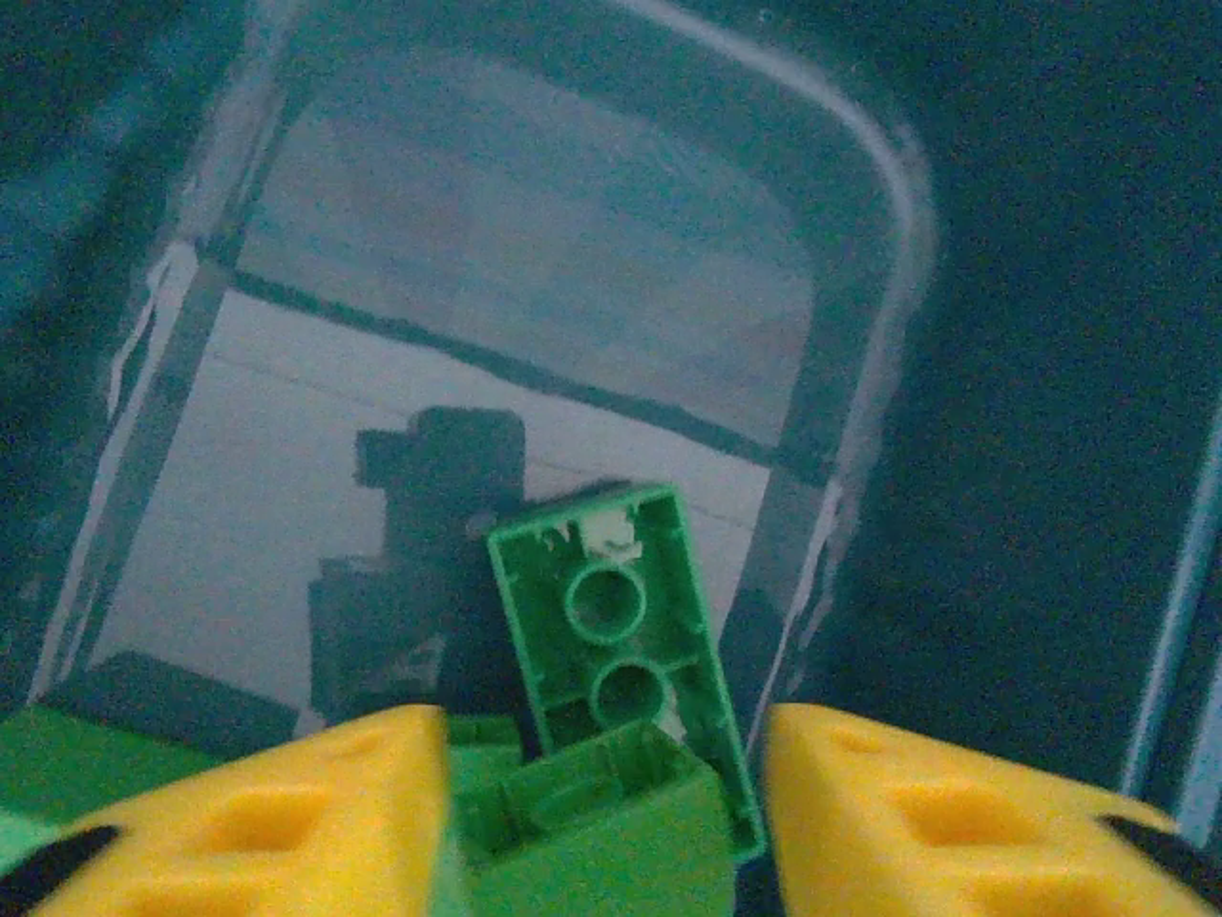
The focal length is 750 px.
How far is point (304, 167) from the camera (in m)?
0.131
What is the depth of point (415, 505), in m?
0.136
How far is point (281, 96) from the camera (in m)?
0.130
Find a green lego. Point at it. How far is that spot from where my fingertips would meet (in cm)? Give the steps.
Where the fingertips would meet: pixel (606, 744), depth ≈ 9.3 cm
Green lego: pixel (596, 574), depth ≈ 12.6 cm
Ahead = object depth - fingertip depth = 12.6 - 9.3 = 3.3 cm
Right of the fingertips ≈ -0.1 cm
Down from the fingertips ≈ -1.6 cm
Distance = √(ahead² + right² + down²) = √(3.3² + (-0.1)² + (-1.6)²) = 3.7 cm
